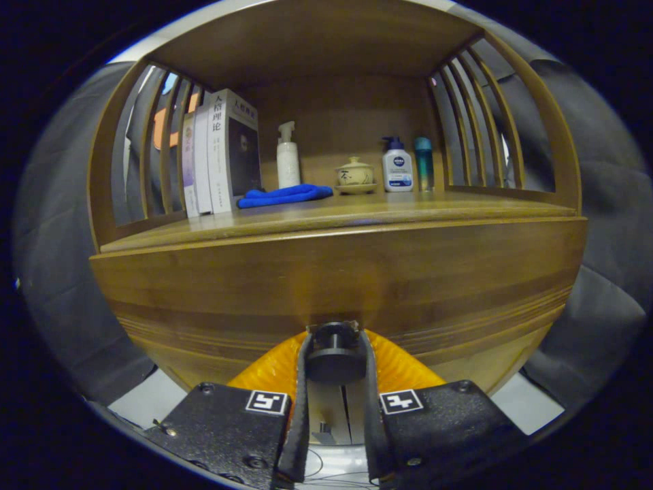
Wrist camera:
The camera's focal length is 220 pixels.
1. Which one is closer to the lens, the spot at pixel (213, 157) or the spot at pixel (398, 148), in this image?
The spot at pixel (213, 157).
2. Measure how much further back the spot at pixel (313, 92) is relative to the spot at pixel (180, 158). Report lengths in cm.
8.8cm.
3. distance from camera to the spot at pixel (459, 343), in cm?
14.0cm.
4. Let me know the depth of the spot at pixel (262, 248). Report lengths in cm.
12.3cm.
5. Is the gap between the camera and the spot at pixel (269, 281) smaller than 5cm? (Y/N)
N.
6. I'd like to know the distance between the spot at pixel (398, 148) and the spot at pixel (313, 92). Report lengths in cm.
25.5cm.
